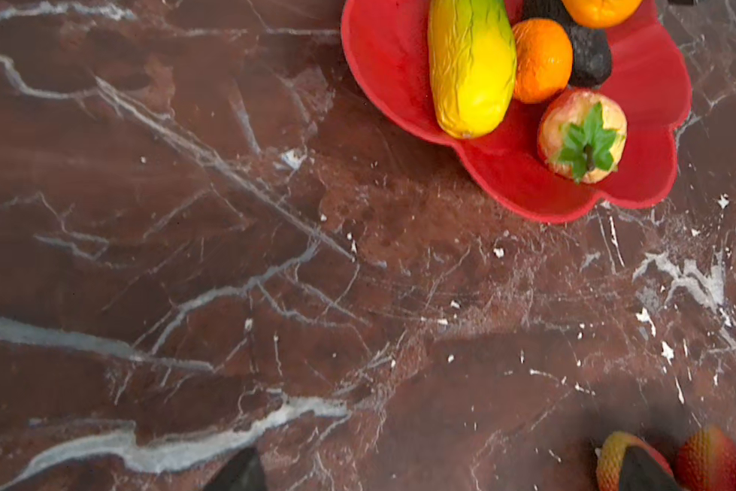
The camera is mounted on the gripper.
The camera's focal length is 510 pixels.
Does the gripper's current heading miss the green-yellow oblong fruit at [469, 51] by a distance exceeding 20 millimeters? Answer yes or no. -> Yes
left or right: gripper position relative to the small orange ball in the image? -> Left
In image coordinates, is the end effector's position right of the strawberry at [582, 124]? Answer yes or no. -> No
